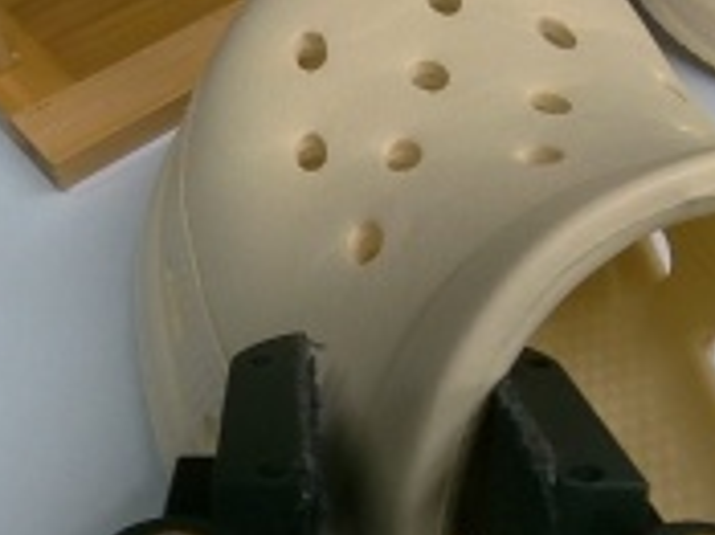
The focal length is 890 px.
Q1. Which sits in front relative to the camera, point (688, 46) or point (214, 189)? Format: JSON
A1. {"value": "point (214, 189)"}

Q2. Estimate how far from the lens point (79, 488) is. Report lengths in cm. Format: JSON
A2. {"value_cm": 17.2}

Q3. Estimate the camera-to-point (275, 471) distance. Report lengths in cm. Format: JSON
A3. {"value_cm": 7.4}

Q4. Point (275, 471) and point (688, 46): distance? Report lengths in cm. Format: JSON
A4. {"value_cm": 22.5}

